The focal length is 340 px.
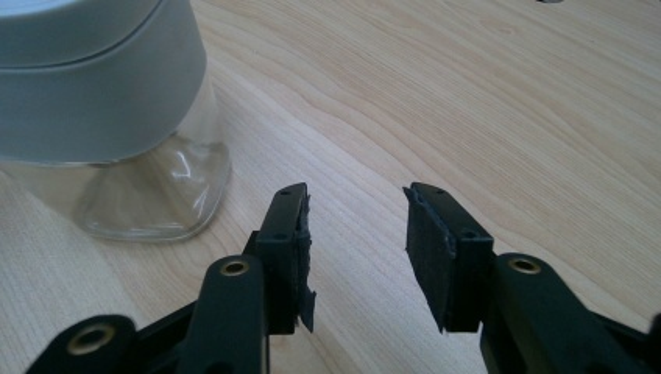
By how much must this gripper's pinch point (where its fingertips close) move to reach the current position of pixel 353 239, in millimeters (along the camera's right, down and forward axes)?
(3, 21, 64)

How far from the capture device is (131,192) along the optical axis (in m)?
0.18

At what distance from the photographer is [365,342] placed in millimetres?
151

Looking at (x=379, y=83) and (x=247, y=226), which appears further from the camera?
(x=379, y=83)

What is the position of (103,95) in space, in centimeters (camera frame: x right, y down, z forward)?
(-6.2, -2.5, 9.3)

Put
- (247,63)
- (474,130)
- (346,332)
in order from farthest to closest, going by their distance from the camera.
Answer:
(247,63)
(474,130)
(346,332)

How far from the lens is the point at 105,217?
171 millimetres

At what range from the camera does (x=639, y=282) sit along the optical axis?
0.17 m

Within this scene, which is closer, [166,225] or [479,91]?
[166,225]

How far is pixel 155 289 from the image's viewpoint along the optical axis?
156mm

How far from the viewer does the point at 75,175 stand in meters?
0.18

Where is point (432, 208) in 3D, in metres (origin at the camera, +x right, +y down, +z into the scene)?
(0.024, 0.005, 0.081)

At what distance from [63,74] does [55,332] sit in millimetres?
119

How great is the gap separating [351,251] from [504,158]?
11.9 centimetres

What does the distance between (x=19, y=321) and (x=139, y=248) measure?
5.2 cm

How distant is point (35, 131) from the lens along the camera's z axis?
9.5 centimetres

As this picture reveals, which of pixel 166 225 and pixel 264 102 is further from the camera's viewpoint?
pixel 264 102

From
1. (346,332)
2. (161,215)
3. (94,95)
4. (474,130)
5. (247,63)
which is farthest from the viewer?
(247,63)

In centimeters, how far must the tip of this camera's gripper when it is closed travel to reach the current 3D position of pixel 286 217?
3.4

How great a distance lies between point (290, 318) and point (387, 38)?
25.6 cm

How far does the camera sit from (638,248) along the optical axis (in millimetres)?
185

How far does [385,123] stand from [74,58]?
17.2cm

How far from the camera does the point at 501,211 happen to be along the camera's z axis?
7.57 inches

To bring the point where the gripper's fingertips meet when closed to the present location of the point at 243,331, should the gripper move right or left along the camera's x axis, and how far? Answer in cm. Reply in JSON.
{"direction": "left", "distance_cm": 2.3}

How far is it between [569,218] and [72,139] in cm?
23.5

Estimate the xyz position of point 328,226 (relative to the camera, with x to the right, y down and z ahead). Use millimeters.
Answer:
(-1, 21, 179)

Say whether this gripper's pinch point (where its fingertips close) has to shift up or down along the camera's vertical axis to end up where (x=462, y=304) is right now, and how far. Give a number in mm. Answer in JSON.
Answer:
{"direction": "down", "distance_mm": 18}
